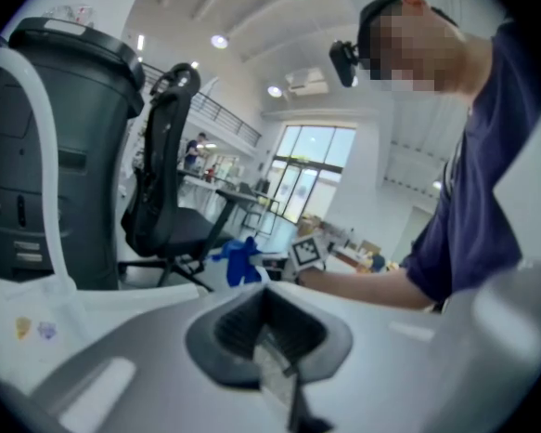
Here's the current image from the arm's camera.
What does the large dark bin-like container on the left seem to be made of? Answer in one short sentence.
It seems to be made of plastic.

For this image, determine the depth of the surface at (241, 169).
5.69m

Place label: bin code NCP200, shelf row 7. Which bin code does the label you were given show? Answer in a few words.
Bin code NCP200

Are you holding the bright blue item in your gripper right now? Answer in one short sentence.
No, the bright blue item is beyond my gripper, not held in it.

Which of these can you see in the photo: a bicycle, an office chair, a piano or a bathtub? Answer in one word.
Chair

